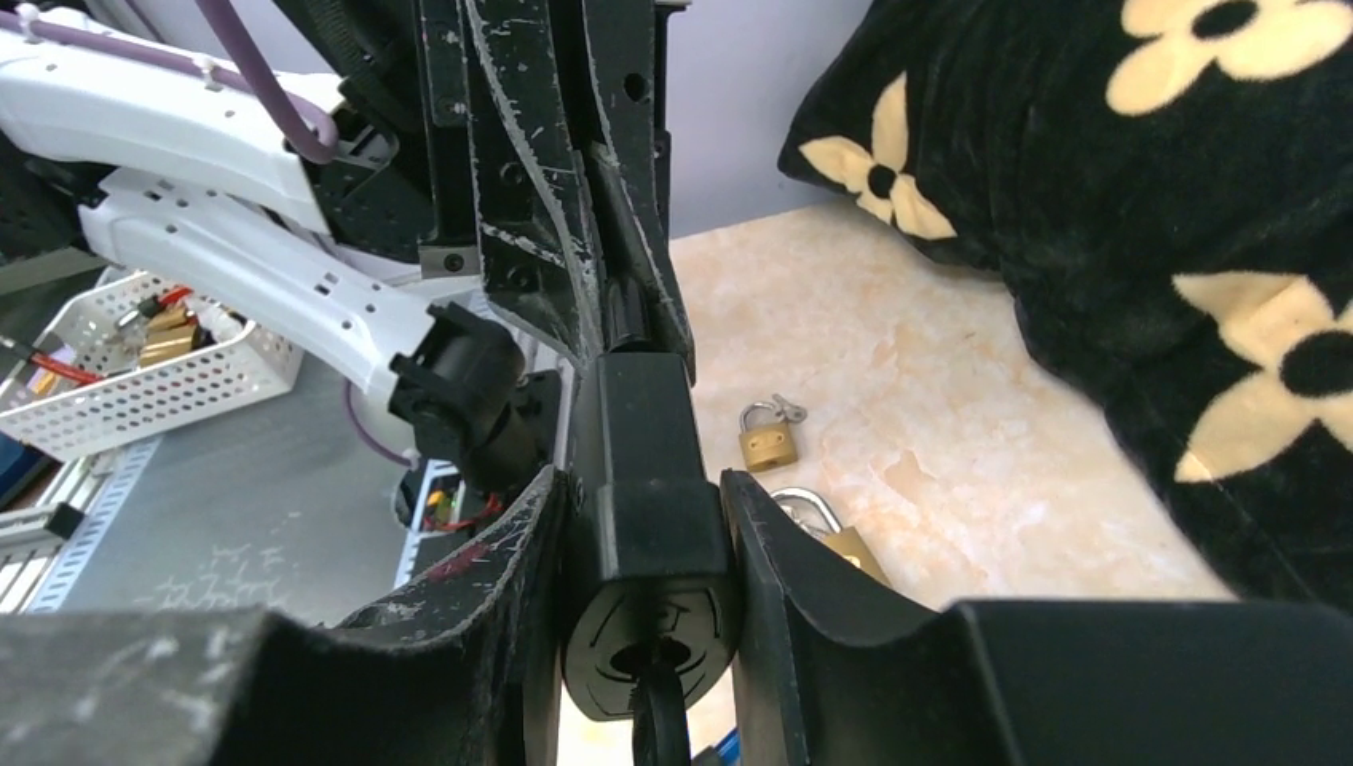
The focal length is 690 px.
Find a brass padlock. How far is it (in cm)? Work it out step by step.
Pixel: (768, 439)
Endpoints: (741, 441), (790, 429)
Apparent span = sqrt((790 - 741)**2 + (441 - 429)**2) = 50 px
True span ~ 3.7 cm
Distance = focal length * true span / apparent span = 690 * 3.7 / 50 = 51.1 cm
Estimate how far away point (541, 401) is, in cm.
59.2
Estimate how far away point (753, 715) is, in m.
0.105
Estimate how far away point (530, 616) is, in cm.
8.8
